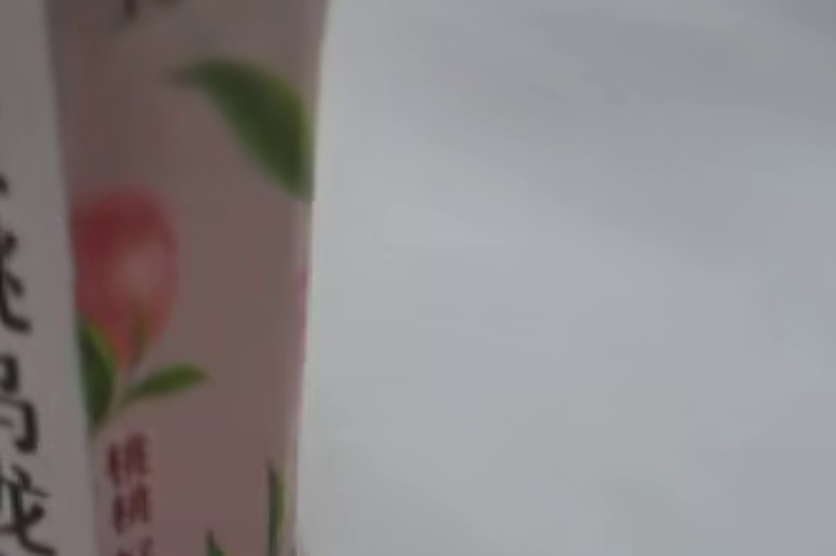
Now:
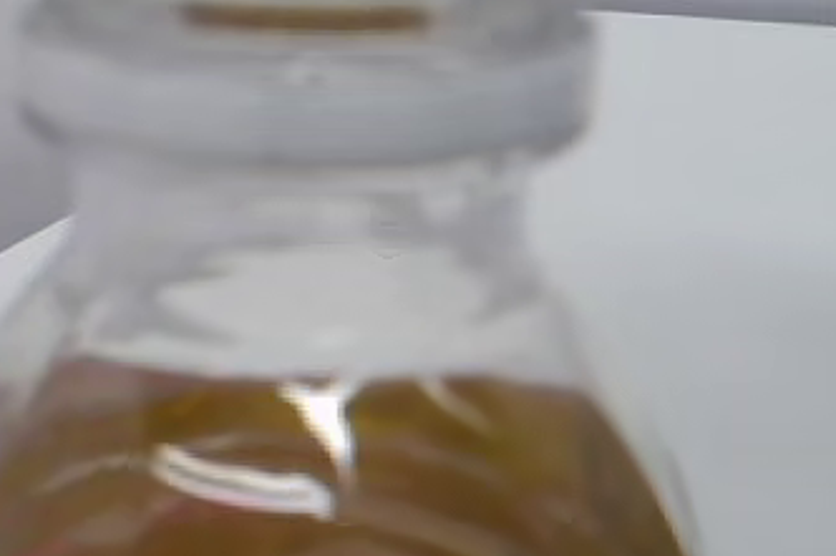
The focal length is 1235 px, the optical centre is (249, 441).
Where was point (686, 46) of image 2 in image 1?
out of view
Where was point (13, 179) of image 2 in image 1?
out of view
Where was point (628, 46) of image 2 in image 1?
out of view
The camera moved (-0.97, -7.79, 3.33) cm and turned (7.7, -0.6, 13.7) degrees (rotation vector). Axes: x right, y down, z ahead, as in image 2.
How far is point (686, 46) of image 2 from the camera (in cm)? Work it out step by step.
Match in image 1: out of view, so can't triangulate
Depth by eye ≈ 61.9 cm
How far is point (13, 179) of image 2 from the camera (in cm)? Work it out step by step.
Match in image 1: out of view, so can't triangulate
Depth by eye ≈ 63.8 cm
